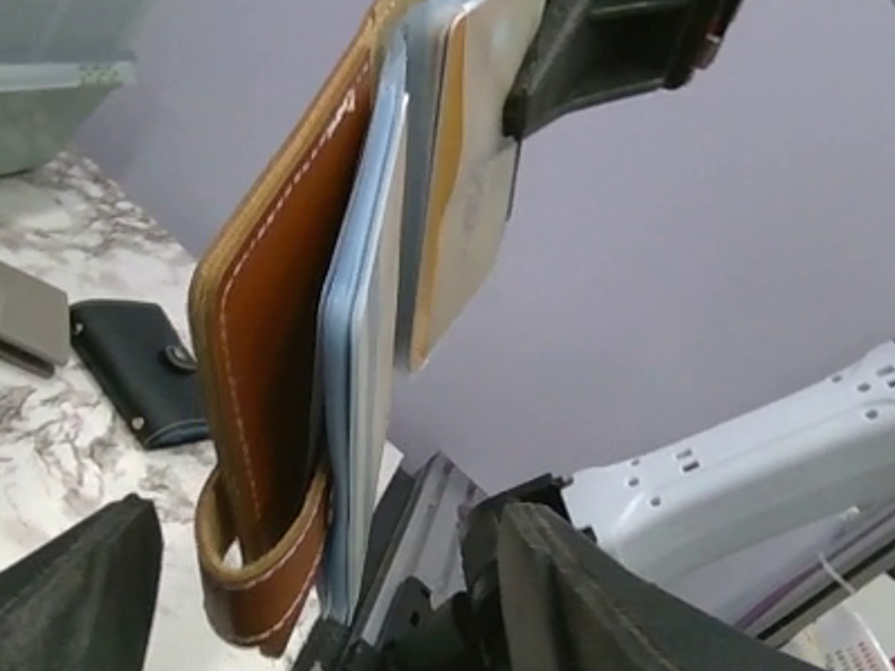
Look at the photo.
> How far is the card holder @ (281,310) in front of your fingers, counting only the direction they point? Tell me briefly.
0.6cm or so.
